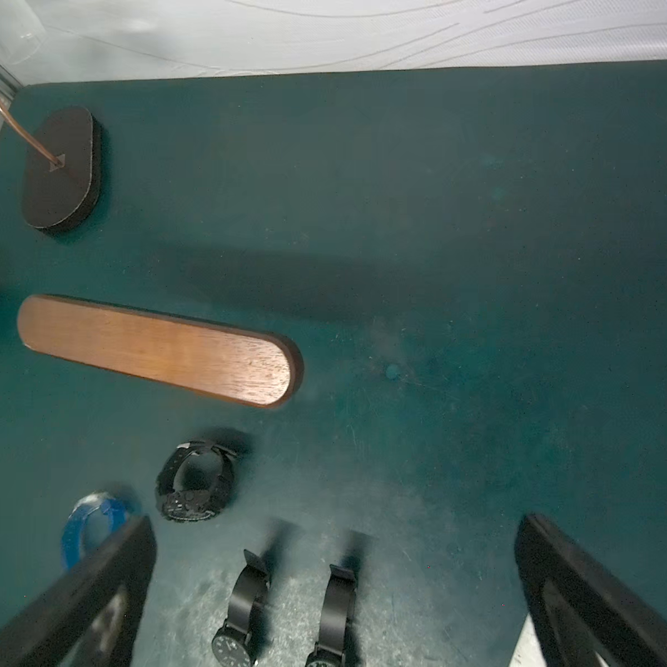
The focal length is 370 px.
Estimate how far the black watch at [234, 637] sits to the left or right of the gripper tips. I need it in centimetres. Reply in plain English. It comes to 8.2 cm left.
depth of the black watch at [234, 637]
I need it in centimetres. Reply in plain English. About 31.5 cm.
Need the vertical delta between the gripper's pointing axis and the black watch at [234, 637] in end-effector coordinates. I need it in centimetres. Reply in plain English. Around 27.3 cm down, I think.
